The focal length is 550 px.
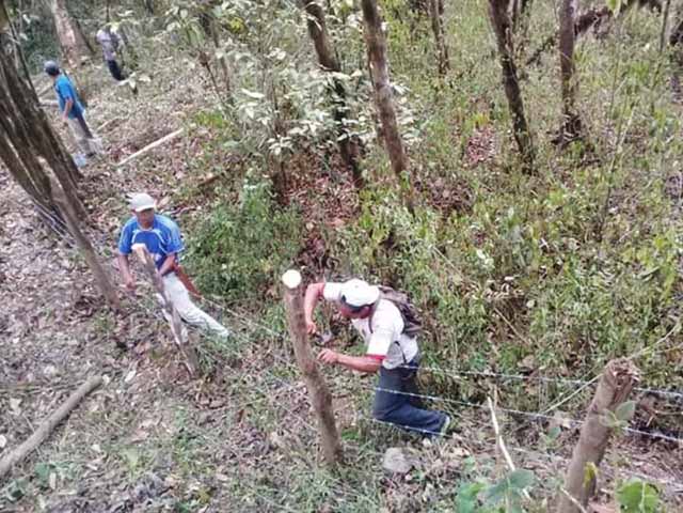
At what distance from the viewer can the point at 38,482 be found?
4234 mm

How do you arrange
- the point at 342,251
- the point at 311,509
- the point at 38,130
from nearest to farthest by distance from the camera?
1. the point at 311,509
2. the point at 342,251
3. the point at 38,130

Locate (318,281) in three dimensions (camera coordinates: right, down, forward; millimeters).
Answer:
(-234, 256, 5570)

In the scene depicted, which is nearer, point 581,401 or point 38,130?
point 581,401

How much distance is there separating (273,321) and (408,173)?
6.19 ft

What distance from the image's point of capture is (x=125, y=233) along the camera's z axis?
4836mm

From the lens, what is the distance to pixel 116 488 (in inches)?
160

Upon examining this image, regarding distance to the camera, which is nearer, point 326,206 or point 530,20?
point 326,206

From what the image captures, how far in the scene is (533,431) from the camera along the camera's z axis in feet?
12.4

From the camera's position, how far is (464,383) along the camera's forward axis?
4000 mm

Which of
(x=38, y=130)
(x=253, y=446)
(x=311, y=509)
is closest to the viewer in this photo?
(x=311, y=509)

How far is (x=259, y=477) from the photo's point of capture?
3902 mm

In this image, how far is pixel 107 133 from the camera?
10.1 meters

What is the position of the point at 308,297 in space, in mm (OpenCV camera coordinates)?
(-248, 313, 4156)

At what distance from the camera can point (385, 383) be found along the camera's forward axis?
13.0 ft

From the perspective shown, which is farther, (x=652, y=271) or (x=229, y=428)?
(x=229, y=428)

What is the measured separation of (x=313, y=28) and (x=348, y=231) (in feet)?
6.82

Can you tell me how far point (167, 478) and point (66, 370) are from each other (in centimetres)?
199

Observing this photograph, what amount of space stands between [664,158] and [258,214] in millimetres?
3880

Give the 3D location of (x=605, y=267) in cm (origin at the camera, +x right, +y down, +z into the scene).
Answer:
(200, 8, 413)

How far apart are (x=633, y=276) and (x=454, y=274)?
1.25 metres

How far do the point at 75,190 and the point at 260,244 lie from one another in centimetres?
324

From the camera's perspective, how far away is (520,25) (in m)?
6.52
